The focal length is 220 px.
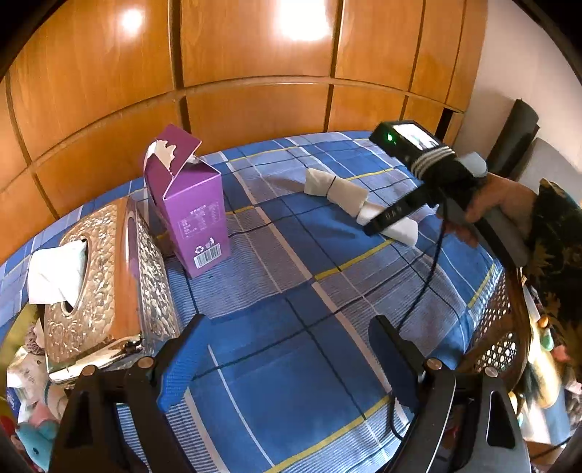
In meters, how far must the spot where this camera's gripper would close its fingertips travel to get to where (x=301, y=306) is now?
0.108

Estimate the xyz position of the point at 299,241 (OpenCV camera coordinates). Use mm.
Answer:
(14, -17, 298)

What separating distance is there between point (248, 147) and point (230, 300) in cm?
38.3

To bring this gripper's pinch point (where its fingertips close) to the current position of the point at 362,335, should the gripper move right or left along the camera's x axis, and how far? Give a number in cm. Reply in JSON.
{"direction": "right", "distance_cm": 7.6}

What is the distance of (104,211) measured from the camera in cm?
16.4

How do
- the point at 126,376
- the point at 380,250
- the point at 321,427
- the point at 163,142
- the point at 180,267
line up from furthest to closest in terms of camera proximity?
the point at 380,250, the point at 180,267, the point at 163,142, the point at 321,427, the point at 126,376

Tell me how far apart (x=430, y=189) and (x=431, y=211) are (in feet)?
0.796

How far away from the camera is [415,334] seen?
216 mm

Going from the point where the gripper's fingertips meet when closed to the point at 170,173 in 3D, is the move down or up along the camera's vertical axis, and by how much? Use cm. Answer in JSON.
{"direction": "up", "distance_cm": 10.3}

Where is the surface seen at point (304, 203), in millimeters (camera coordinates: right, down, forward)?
(25, -83, 354)

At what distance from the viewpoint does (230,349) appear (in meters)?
0.197

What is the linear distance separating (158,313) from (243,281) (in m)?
0.116

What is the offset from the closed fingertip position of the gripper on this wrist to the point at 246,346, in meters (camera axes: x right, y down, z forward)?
(-0.041, 0.054, 0.071)

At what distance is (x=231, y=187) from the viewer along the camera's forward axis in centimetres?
36.6

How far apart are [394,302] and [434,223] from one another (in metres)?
0.209

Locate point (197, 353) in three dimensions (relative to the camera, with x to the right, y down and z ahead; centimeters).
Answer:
(-4.1, 4.4, 8.7)

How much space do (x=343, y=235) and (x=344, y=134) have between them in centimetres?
42.3

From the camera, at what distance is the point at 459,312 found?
0.762 feet

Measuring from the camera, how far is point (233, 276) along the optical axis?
10.01 inches

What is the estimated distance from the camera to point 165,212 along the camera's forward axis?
17.1cm

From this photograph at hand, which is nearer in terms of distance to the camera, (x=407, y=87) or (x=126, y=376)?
(x=126, y=376)

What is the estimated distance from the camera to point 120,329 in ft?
0.340

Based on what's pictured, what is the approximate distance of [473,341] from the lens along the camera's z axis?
209 mm

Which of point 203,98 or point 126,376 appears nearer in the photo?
point 126,376

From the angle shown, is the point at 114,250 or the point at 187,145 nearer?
the point at 114,250

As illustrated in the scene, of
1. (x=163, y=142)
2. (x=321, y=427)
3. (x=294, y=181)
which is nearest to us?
(x=321, y=427)

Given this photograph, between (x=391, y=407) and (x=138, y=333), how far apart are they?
0.741 feet
